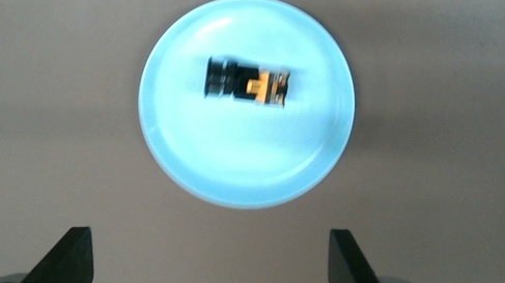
(1) What's the horizontal offset of the light blue plate at [237, 153] from the tool tip in this view?
Solution: 1.2 centimeters to the right
(2) The light blue plate at [237, 153]: how far in front of the fingers, along the direction the hand points?
Solution: Roughly 20.3 centimeters
